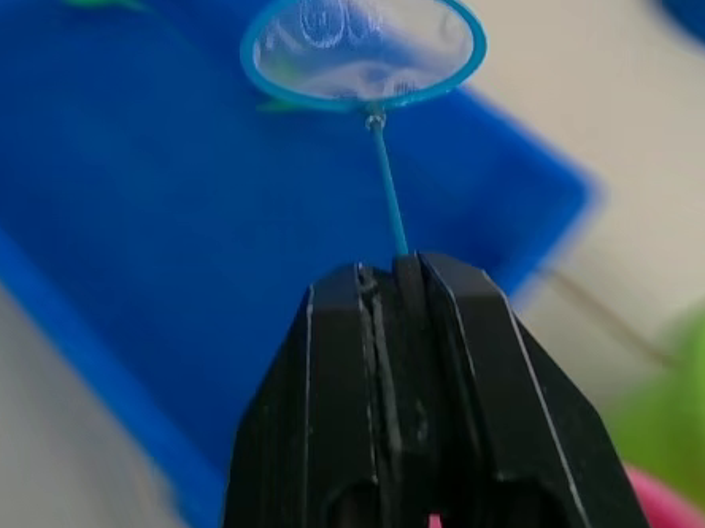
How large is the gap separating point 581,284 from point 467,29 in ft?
0.50

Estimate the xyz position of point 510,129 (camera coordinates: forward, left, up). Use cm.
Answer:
(27.4, -7.1, 6.0)

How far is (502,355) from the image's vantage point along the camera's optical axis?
66 mm

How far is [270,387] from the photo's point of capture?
66 millimetres

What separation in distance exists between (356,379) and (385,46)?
0.17 metres

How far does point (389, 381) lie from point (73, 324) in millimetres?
169

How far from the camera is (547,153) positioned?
272 millimetres

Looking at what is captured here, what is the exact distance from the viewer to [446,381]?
68 millimetres

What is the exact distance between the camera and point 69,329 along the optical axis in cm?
20.5

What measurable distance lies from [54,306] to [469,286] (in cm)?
17.4

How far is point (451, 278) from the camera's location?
0.258 feet

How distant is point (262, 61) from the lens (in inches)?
8.09

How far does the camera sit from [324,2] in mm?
210

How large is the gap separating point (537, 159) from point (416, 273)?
0.21 metres

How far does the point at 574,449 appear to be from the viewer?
60 mm

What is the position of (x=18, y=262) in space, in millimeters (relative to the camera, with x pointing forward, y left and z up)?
(213, 115, 1)

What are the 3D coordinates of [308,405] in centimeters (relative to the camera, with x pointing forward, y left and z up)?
(6.2, 0.4, -1.4)

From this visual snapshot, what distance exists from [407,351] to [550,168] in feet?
0.74
